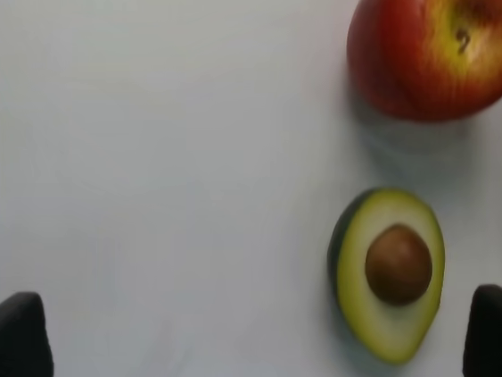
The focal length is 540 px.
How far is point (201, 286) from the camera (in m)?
0.287
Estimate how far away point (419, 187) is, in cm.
30.3
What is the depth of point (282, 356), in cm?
29.8
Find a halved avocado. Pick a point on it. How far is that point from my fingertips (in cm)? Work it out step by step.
Where the fingertips would meet: at (263, 305), depth ≈ 12.0 cm
Halved avocado: at (390, 274), depth ≈ 23.9 cm
Ahead = object depth - fingertip depth = 23.9 - 12.0 = 11.9 cm
Right of the fingertips ≈ 6.1 cm
Down from the fingertips ≈ 1.7 cm
Total distance = √(ahead² + right² + down²) = √(11.9² + 6.1² + 1.7²) = 13.5 cm
